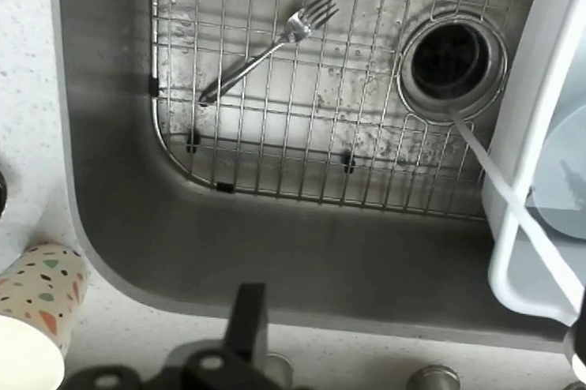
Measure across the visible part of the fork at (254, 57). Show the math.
Actual span ≈ 18.3 cm
Edge pixels: (199, 97), (333, 2)
Span in pixels = √((333 - 199)² + (97 - 2)²) = 164 px
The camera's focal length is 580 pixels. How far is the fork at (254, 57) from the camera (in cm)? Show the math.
Depth = focal length · actual span / span in pixels = 580 · 18.3 / 164 = 64.7 cm
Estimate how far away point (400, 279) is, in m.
0.646
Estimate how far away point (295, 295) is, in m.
0.595
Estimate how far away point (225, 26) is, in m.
0.619
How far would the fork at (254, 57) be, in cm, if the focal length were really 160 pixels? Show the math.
Depth = focal length · actual span / span in pixels = 160 · 18.3 / 164 = 17.9 cm
